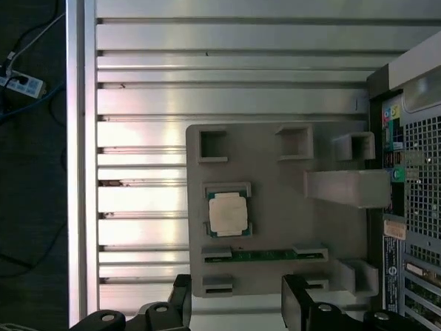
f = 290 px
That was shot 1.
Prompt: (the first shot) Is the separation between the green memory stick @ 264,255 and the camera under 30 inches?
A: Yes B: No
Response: A

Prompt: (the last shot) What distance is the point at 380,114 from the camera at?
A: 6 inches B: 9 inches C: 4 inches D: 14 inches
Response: D

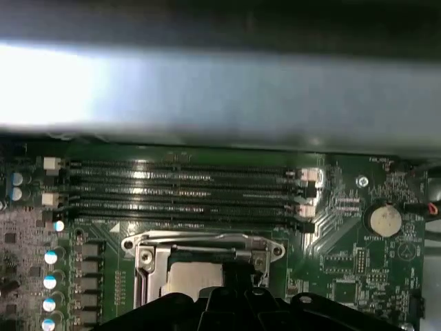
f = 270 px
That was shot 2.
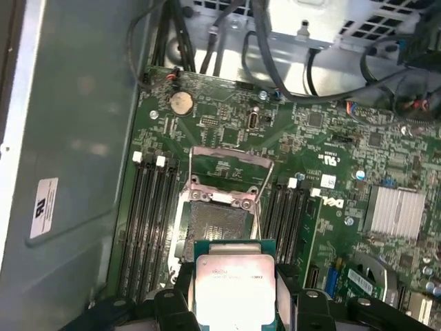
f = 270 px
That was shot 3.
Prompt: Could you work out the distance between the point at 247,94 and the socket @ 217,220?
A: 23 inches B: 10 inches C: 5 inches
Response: C

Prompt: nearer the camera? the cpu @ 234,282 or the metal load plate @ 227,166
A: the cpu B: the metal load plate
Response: A

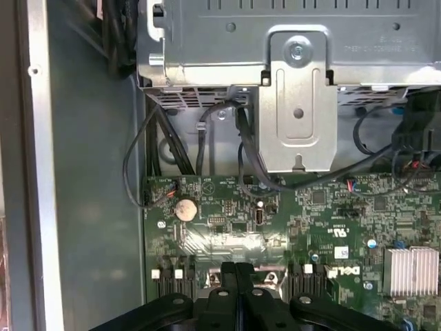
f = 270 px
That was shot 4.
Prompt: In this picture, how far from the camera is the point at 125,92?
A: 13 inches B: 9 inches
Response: B

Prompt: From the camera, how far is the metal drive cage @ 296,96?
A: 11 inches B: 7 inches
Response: B

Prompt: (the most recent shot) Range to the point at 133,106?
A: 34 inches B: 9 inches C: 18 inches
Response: B

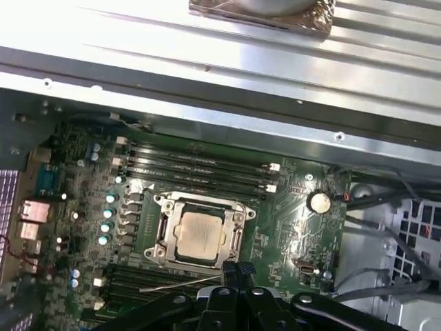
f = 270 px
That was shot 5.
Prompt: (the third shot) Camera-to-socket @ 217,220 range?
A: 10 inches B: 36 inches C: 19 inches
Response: A

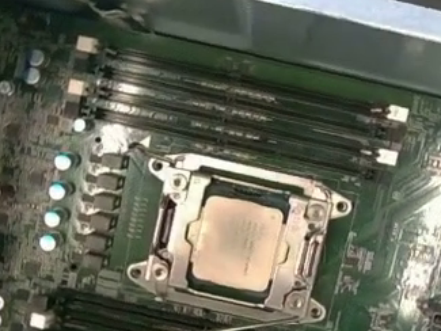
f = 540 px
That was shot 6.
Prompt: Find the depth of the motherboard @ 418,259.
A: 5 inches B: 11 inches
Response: B

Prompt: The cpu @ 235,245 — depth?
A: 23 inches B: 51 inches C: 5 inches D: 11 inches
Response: D

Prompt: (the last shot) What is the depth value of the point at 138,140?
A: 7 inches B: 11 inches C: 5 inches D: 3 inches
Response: B

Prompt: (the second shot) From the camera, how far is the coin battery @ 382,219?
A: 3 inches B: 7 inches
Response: B

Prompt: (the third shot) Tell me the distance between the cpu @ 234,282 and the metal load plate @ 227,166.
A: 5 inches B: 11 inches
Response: A

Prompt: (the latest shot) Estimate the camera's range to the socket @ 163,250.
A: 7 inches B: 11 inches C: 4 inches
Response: B

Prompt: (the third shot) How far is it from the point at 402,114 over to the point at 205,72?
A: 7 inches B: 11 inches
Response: A

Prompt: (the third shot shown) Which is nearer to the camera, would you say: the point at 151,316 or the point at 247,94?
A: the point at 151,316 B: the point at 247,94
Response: A

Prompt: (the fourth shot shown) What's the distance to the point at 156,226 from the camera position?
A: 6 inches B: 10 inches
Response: B

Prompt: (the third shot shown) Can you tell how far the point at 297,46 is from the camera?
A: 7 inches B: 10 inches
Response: B

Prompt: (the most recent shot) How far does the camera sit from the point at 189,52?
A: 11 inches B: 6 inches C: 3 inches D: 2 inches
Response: A

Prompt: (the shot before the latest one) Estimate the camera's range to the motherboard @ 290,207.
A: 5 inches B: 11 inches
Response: B

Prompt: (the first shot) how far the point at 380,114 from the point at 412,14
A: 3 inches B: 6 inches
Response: B

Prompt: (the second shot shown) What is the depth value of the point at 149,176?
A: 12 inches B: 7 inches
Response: B

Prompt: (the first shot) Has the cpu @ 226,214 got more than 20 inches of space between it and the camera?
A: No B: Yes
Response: A

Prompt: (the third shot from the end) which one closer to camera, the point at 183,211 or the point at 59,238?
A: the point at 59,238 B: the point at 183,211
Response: A

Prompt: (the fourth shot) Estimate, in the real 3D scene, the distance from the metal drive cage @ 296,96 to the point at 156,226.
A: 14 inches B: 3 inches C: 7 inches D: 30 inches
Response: C

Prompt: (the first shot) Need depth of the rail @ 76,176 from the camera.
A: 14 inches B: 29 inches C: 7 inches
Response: A

